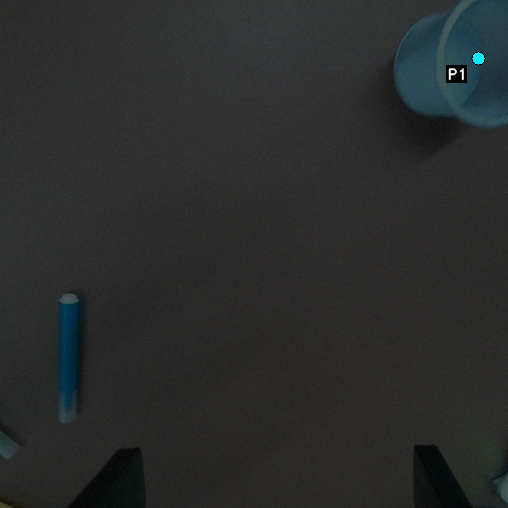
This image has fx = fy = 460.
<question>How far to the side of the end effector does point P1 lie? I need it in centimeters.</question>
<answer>15.9 right</answer>
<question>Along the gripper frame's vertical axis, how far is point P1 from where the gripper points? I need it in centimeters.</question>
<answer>22.9 up</answer>
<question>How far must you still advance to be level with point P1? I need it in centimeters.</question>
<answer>25.8</answer>
